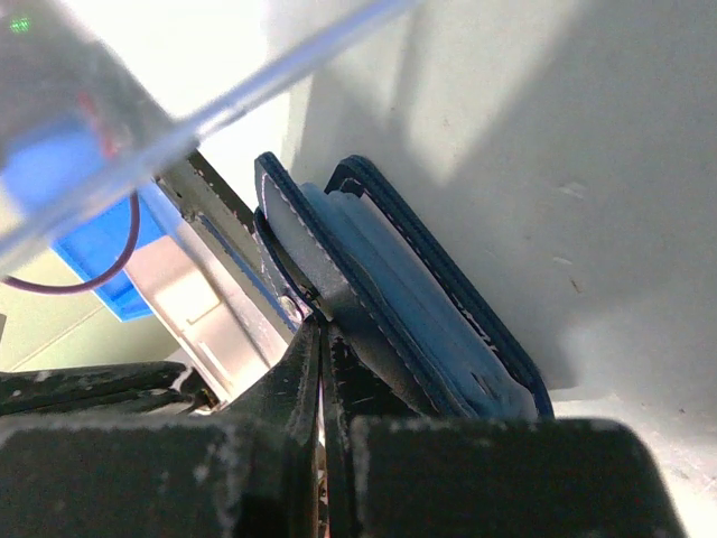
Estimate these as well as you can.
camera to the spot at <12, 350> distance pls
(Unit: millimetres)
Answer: 1370 mm
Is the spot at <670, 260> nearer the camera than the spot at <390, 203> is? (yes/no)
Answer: yes
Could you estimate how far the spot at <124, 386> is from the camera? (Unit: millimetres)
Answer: 110 mm
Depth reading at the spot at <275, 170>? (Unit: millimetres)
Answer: 101 mm
